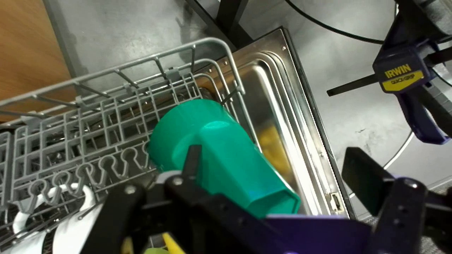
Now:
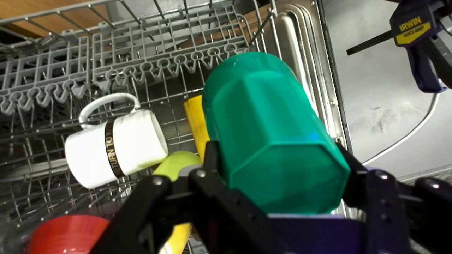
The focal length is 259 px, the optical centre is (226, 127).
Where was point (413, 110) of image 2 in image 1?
[397, 129]
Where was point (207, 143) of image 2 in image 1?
moved
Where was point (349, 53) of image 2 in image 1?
[329, 94]
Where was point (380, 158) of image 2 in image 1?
hidden
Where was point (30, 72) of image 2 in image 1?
out of view
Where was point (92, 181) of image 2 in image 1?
out of view
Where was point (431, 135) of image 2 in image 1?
[419, 151]
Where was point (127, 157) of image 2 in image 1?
out of view
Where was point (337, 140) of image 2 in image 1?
[332, 196]
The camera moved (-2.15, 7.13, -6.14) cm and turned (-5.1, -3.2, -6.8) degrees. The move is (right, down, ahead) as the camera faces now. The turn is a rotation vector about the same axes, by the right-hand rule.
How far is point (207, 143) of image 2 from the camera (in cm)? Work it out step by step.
In image 1: it moved, so can't triangulate
Depth by eye ≈ 15.4 cm
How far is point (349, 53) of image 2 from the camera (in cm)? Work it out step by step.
In image 1: (329, 94)
Lens distortion: small
Corrected for the turn = (329, 94) rotated by (5.1, 3.2, 6.8) degrees = (352, 83)
Disparity in y = 83 - 53 = 30 px
Pixels from centre = 83 - 127 = -44 px
Depth = (focal length × move down - pixels from centre × move ahead) / disparity = (259 × 7.13 - (-44) × (-6.14)) / 30 = (1846.67 - 270.16) / 30 = 1576.51 / 30 = 52.6 cm
